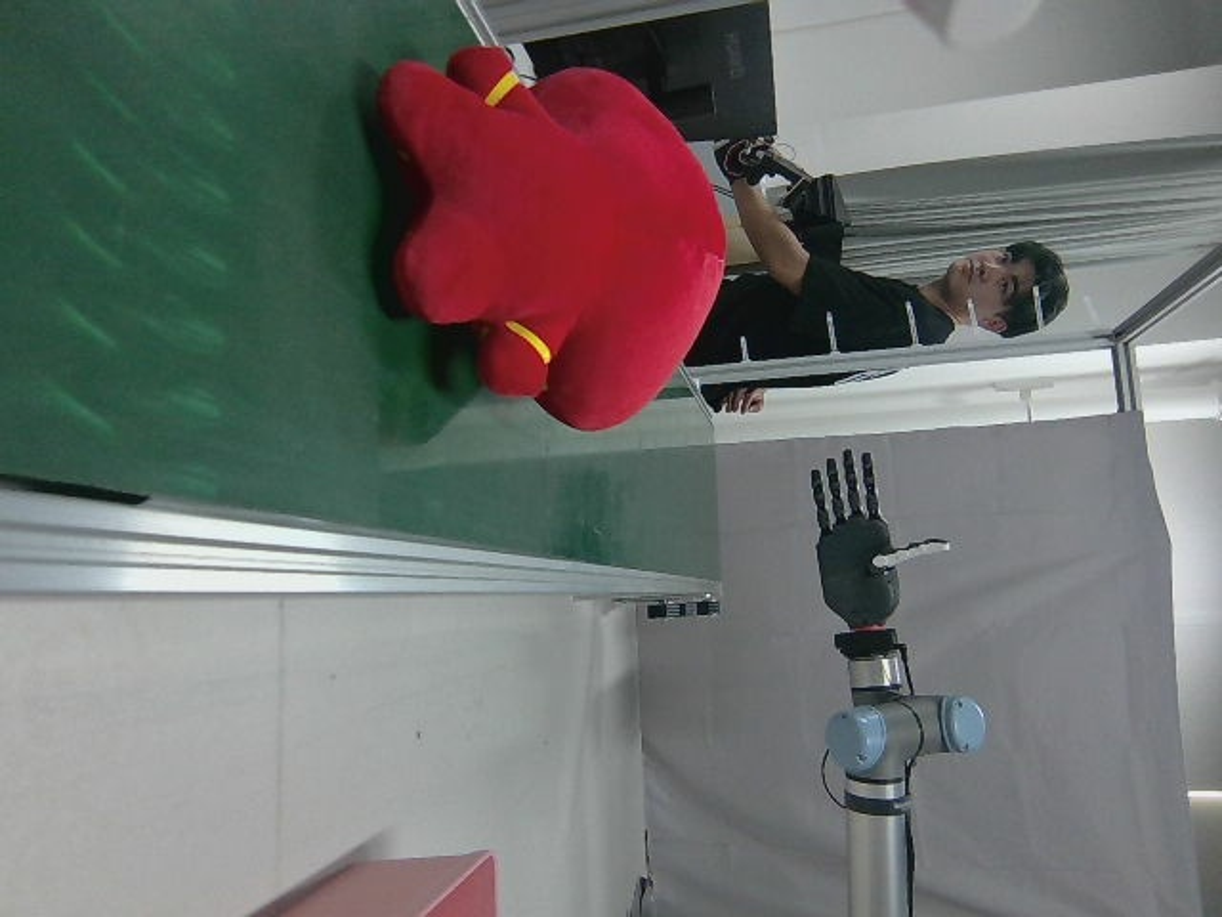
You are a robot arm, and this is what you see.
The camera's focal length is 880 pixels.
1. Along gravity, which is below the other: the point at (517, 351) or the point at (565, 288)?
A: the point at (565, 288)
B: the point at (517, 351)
B
